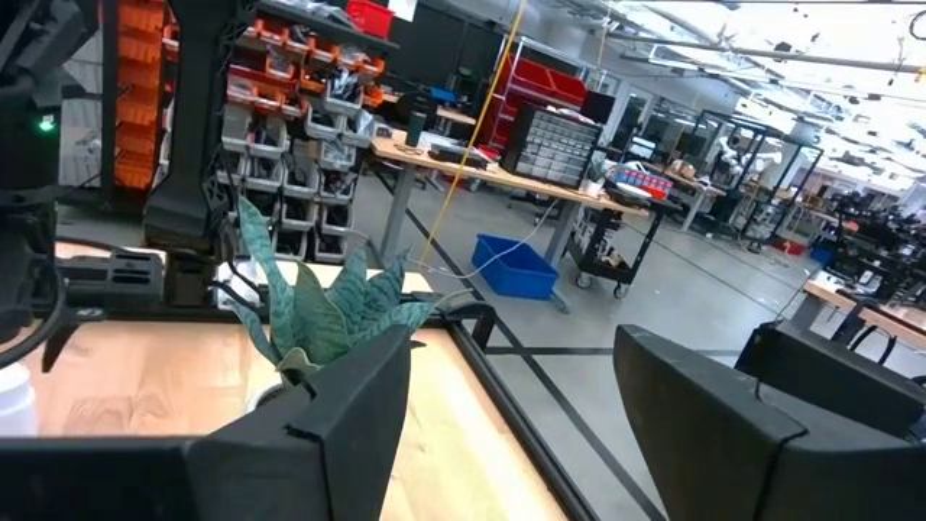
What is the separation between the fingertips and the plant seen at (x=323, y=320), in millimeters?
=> The gap is 254mm.
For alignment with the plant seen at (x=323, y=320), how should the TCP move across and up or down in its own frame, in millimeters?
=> Shift 113mm to the left and 101mm down.
